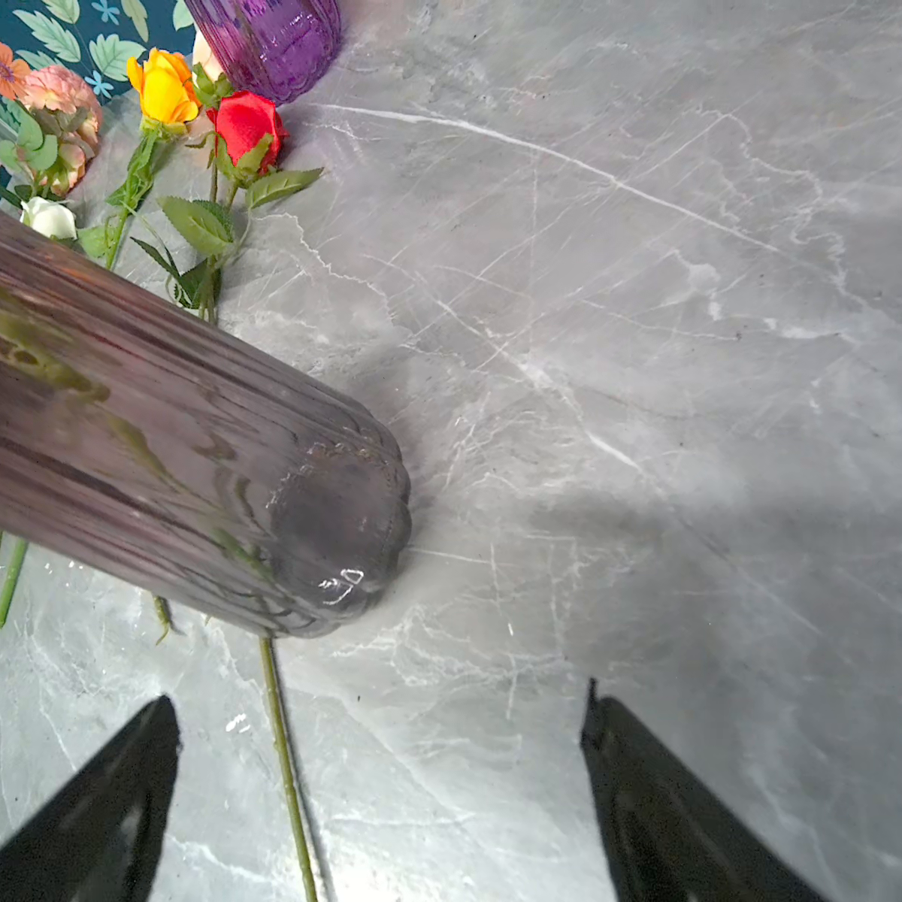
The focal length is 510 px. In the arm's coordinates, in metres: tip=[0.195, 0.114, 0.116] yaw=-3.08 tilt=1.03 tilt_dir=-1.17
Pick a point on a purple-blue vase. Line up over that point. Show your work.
Purple-blue vase: at (271, 39)
Spot straight below the gripper: (526, 718)
Gap right in the image ≈ -0.115 m
Gap up in the image ≈ 0.425 m
Image right, in the arm's axes = (cos(yaw), sin(yaw)) = (cos(-3.08), sin(-3.08)) = (-0.998, -0.062)
Image up, in the arm's axes = (-sin(yaw), cos(yaw)) = (0.062, -0.998)
Move = gap right × image right + gap up × image up = -0.115 × (-0.998, -0.062) + 0.425 × (0.062, -0.998) = (0.141, -0.417) m
New position = tip + move = (0.195, 0.114) + (0.141, -0.417) = (0.336, -0.303) m
Distance to move = √(0.141² + (-0.417)²) = 0.440 m
Lined up before the move (within 0.02 m)? 0.440 ≥ 0.02, so no
